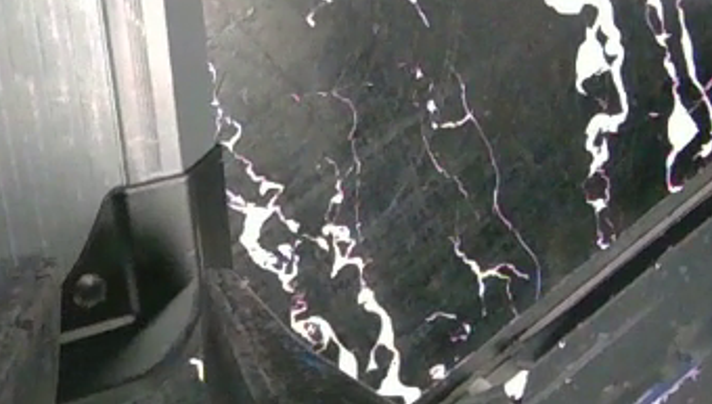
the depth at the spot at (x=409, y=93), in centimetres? The camera is 31.0 centimetres from the spot at (x=409, y=93).
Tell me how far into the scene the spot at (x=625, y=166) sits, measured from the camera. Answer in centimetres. Its depth is about 38.0 centimetres.
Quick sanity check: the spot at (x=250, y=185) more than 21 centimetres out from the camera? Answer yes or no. Yes.
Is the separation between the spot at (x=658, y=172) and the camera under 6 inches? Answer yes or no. No.
